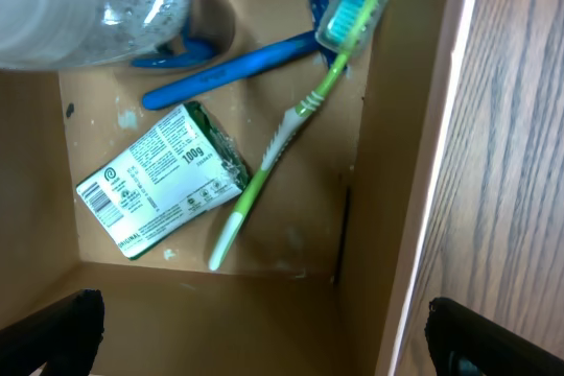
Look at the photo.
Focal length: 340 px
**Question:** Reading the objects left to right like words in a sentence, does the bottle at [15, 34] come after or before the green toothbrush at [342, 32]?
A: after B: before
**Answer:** B

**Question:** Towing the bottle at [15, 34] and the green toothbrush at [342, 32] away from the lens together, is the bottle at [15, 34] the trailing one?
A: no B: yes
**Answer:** B

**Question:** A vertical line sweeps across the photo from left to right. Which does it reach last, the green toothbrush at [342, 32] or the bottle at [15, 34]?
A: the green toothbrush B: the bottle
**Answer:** A

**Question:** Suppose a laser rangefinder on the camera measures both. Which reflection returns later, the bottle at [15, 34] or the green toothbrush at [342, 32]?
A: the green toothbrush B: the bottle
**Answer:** A

